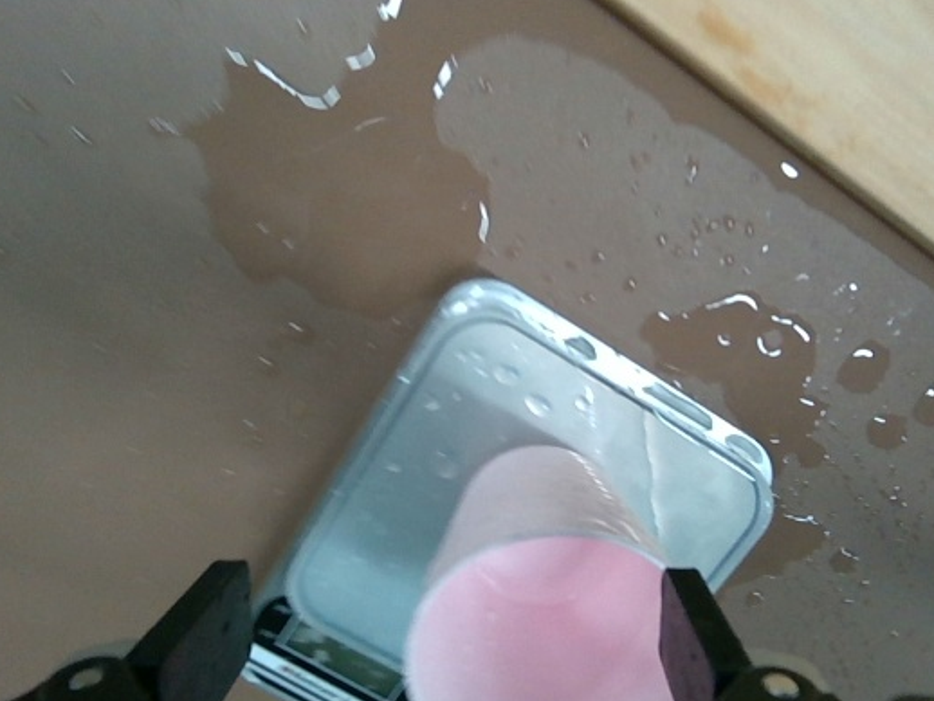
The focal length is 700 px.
To center the pink cup at (543, 629) on the gripper's axis, what sideways and vertical motion is required (mm)?
right by 23 mm and down by 29 mm
how far in front of the tool tip is the pink cup at (543, 629), along the approach
Report lengths in mm.
around 43 mm
